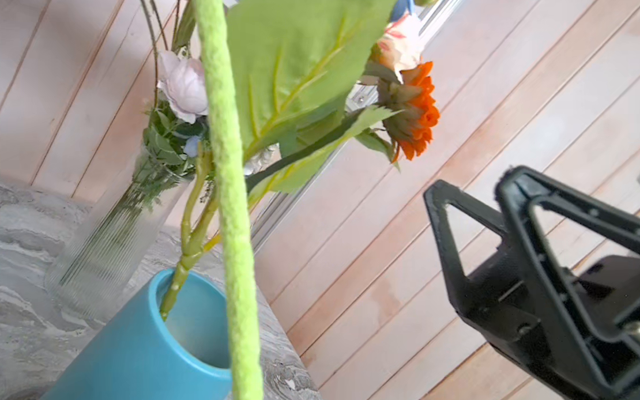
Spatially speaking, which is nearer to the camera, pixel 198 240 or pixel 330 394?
pixel 198 240

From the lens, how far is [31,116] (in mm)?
483

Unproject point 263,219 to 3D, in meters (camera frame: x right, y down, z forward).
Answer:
(-0.138, 0.046, 0.892)

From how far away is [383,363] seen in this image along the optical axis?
0.717 metres

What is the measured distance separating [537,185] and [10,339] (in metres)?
0.430

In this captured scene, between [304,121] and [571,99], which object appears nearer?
[304,121]

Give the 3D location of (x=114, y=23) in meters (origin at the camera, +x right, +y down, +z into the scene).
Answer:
(-0.284, -0.226, 0.496)

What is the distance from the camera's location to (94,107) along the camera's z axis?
53.4 cm

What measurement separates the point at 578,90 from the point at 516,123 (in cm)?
8.8

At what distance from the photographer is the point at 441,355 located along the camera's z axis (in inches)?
26.70

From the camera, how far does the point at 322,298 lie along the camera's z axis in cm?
80.5

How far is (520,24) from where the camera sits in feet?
2.475

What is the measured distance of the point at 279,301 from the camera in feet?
2.791

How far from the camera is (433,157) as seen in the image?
2.524ft

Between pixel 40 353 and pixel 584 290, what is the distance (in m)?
0.431

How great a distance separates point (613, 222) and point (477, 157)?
579 millimetres

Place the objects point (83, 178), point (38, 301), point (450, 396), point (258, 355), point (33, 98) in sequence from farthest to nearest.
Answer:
1. point (450, 396)
2. point (83, 178)
3. point (33, 98)
4. point (38, 301)
5. point (258, 355)

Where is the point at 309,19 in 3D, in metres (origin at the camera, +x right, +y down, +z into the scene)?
(-0.006, -0.075, 0.177)

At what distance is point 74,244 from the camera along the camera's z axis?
39.3cm

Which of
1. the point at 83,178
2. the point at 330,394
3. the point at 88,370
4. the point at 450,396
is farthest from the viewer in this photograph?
the point at 330,394

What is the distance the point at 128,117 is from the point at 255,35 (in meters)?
0.496

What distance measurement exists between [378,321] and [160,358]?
61.0cm

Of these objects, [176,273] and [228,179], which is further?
[176,273]
